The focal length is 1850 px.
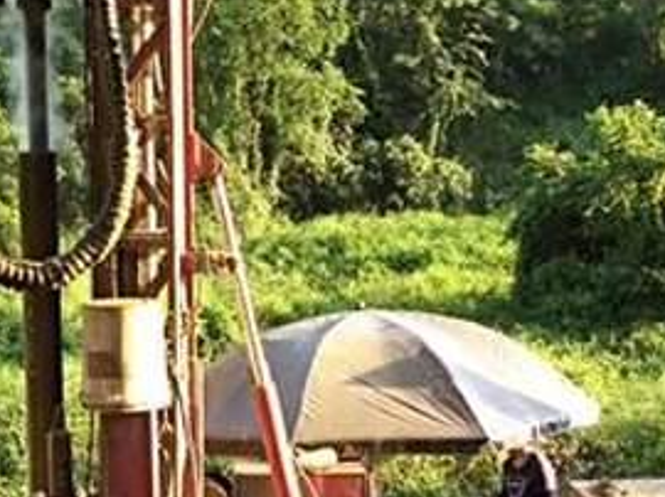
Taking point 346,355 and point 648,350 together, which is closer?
point 346,355

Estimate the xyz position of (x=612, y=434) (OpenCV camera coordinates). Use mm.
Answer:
(2502, 1666, 16650)

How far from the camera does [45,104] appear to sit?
281 inches

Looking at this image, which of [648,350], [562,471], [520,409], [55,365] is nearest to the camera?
[55,365]

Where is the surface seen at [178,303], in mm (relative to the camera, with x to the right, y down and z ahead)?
(-594, 214, 7142)

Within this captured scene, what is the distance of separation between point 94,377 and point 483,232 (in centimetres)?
2657

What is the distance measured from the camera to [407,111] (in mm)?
38764

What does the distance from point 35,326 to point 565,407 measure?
109 inches

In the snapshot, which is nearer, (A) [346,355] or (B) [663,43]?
(A) [346,355]

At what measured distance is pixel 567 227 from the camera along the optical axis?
976 inches

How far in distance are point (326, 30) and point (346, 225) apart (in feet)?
14.2

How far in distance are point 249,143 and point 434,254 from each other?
5872mm

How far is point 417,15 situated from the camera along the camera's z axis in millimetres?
38580

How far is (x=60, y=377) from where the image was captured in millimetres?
7228

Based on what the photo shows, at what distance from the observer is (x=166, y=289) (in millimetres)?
7201

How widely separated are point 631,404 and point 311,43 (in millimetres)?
18181

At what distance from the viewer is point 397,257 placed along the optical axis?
30.8 meters

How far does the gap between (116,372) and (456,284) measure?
21.4 metres

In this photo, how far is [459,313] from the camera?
25.6 m

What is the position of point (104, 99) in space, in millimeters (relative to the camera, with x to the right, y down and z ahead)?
(-810, -529, 6587)

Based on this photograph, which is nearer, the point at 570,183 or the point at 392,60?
the point at 570,183

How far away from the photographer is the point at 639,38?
41.5m

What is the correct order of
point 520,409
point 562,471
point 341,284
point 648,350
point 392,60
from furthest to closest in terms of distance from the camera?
1. point 392,60
2. point 341,284
3. point 648,350
4. point 562,471
5. point 520,409
